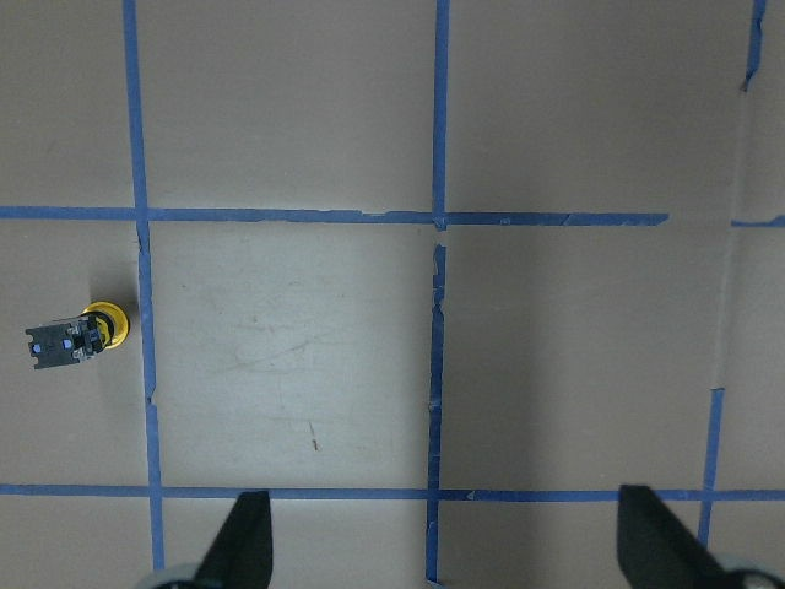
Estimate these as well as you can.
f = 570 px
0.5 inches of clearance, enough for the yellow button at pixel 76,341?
no
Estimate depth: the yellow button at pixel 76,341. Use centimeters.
39.9 centimeters
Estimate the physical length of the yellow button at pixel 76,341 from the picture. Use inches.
3.2 inches
